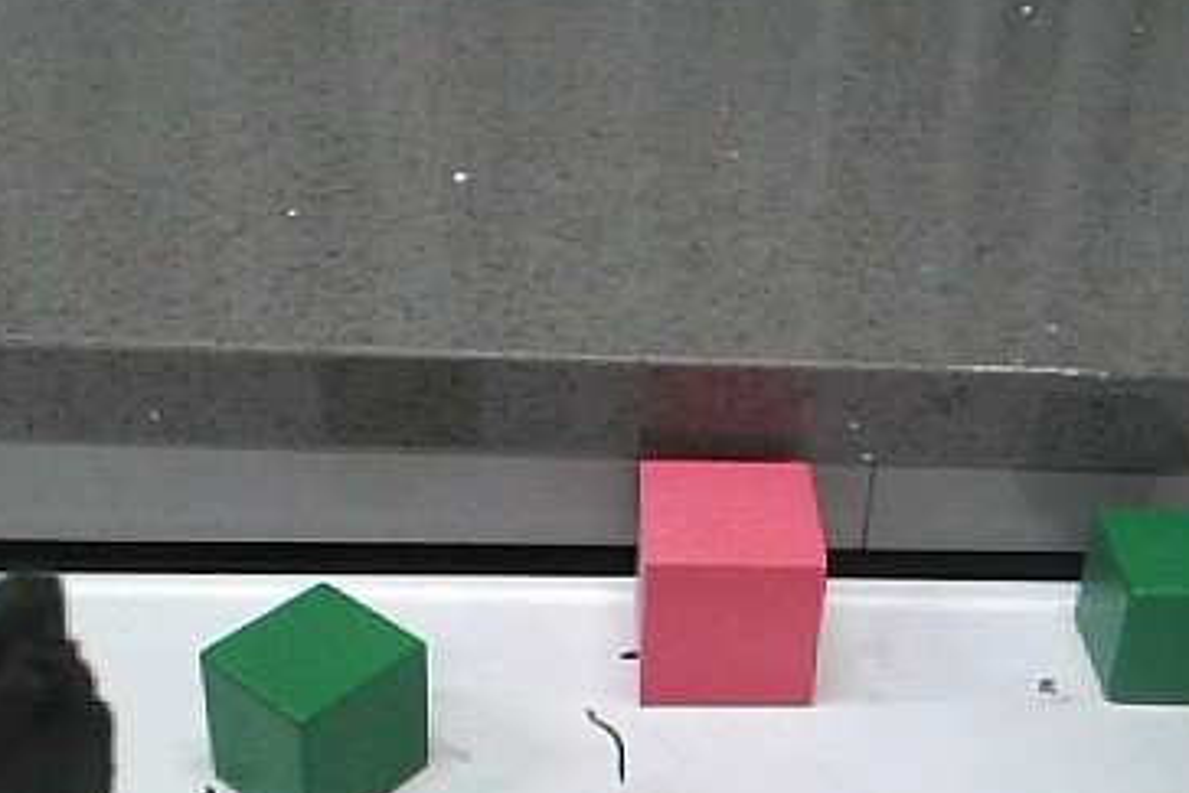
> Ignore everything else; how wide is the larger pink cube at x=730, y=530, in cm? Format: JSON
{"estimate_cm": 5.8}
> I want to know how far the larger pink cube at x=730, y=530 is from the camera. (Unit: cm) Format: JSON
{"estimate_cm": 52.2}
